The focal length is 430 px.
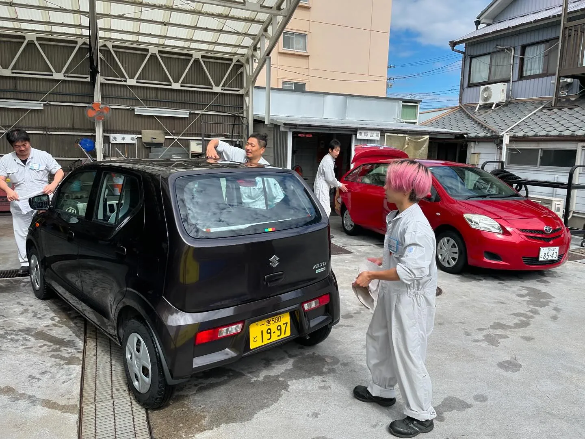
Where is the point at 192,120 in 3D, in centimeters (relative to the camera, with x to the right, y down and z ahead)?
(-282, -281, 1223)

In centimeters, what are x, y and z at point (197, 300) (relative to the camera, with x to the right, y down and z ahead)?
(-54, 46, 246)

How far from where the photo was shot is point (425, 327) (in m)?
2.43

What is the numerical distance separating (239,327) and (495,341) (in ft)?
8.08

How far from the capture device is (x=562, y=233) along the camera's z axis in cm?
568

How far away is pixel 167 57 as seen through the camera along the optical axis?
1176cm

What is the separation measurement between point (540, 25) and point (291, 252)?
14.4m

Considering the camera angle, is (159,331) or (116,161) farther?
(116,161)

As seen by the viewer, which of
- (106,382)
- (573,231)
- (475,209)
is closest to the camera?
(106,382)

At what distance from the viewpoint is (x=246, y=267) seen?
262 centimetres

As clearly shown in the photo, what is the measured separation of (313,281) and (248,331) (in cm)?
63

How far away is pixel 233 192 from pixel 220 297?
701 millimetres

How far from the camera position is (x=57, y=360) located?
3.28m

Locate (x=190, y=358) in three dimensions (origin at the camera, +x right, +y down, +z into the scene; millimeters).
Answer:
(-580, 791, 2463)

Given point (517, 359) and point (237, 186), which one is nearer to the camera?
point (237, 186)

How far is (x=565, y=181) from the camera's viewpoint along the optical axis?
11.2 metres

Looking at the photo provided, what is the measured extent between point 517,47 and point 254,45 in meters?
8.83

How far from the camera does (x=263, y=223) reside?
9.20 ft

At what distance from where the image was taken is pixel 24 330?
12.4 ft

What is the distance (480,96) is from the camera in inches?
583

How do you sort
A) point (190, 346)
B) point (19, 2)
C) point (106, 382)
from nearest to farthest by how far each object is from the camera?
point (190, 346), point (106, 382), point (19, 2)

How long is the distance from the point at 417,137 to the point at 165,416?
35.8ft
